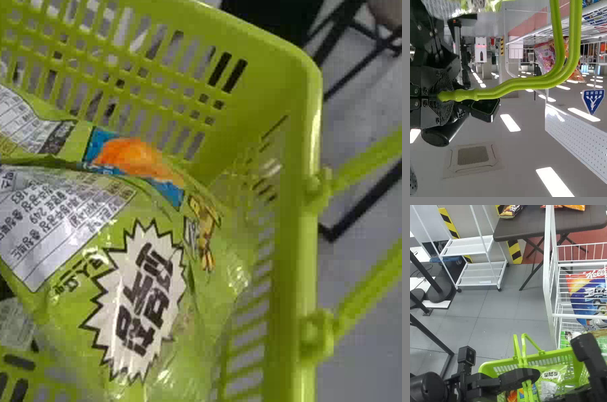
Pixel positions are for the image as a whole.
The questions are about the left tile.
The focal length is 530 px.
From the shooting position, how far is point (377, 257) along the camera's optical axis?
157.1 centimetres

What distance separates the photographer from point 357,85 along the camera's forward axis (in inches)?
79.78

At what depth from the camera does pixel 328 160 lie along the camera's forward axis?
172.2 centimetres

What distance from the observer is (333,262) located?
4.954ft

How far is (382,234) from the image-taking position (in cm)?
163.6

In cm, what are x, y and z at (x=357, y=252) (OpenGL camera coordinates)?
(45.3, -15.0, -155.9)

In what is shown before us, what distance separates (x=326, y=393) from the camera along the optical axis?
125.9 centimetres

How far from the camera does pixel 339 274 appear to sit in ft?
4.89

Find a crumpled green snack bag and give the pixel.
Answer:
(147, 303)

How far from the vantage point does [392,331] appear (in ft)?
4.70

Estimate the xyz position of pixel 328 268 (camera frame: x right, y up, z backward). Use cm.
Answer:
(35.5, -18.9, -149.1)
